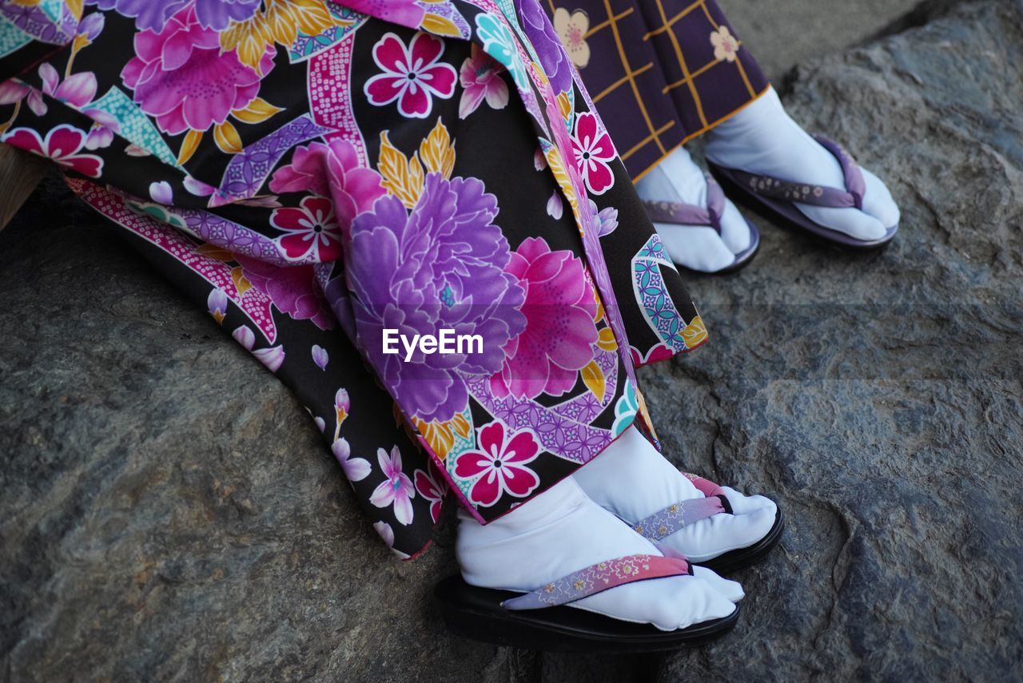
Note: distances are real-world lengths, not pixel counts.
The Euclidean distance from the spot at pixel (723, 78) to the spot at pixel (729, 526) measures 482 millimetres.
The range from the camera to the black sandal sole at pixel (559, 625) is 1101 millimetres.
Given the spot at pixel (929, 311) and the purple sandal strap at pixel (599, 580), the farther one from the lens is the spot at pixel (929, 311).
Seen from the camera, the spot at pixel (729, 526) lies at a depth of 1168 millimetres.
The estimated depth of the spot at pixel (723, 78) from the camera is 1418 millimetres.
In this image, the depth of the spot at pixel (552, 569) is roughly 1114 millimetres.
